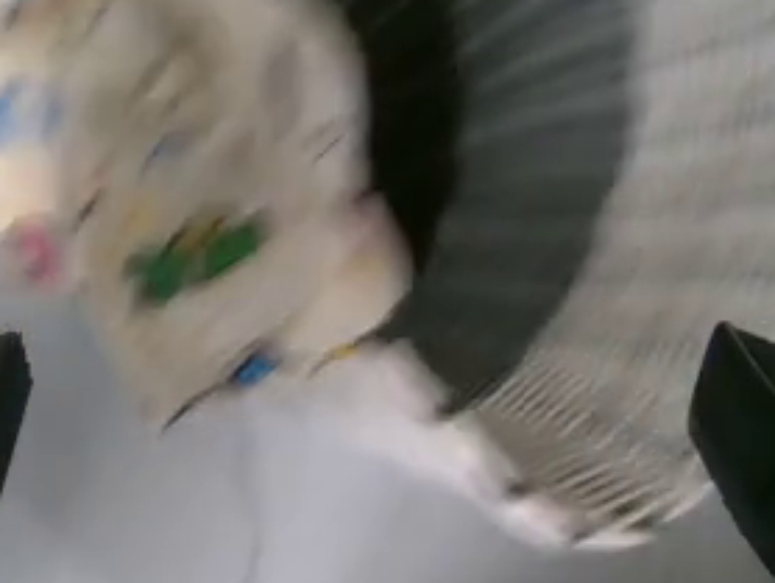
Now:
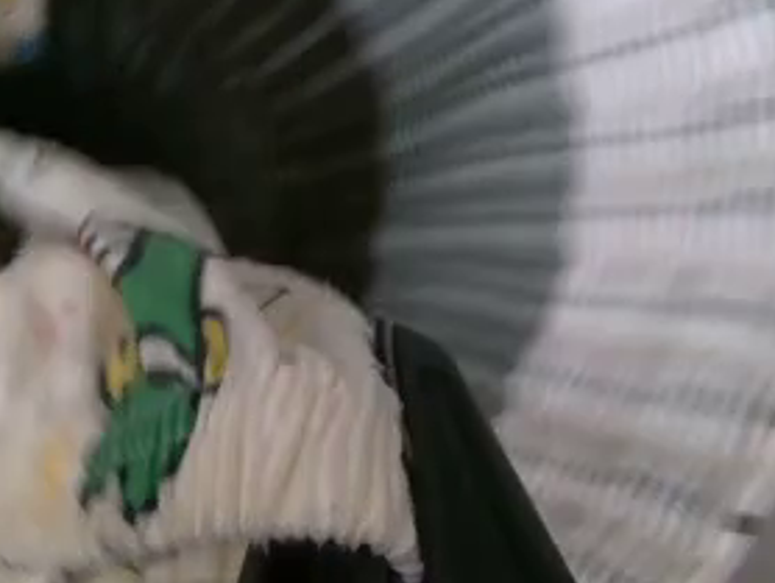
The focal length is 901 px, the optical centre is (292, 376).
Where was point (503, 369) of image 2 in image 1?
[589, 219]
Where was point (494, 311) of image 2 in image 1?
[576, 172]
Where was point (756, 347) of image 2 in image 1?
out of view
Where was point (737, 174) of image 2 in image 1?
out of view
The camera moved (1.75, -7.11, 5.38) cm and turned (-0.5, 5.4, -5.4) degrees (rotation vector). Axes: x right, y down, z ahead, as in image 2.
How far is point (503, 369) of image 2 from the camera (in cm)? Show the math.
Same point in image 1: (589, 219)
Lens distortion: small
With the camera's turn undone = (589, 219) rotated by (0.5, -5.4, 5.4) degrees = (511, 239)
Shift in y = 239 - 369 = -130 px
Pixels from centre = 239 - 376 = -137 px
Depth = (focal length * move down - pixels from centre * move ahead) / shift = (901 * (-7.11) - (-137) * 5.38) / (-130) = (-6406.11 - (-737.06)) / (-130) = -5669.05 / (-130) = 43.6 cm
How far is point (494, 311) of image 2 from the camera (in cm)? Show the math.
Same point in image 1: (576, 172)
Lens distortion: small
With the camera's turn undone = (576, 172) rotated by (0.5, -5.4, 5.4) degrees = (503, 192)
Shift in y = 192 - 311 = -119 px
Pixels from centre = 192 - 376 = -184 px
Depth = (focal length * move down - pixels from centre * move ahead) / shift = (901 * (-7.11) - (-184) * 5.38) / (-119) = (-6406.11 - (-989.92)) / (-119) = -5416.19 / (-119) = 45.5 cm
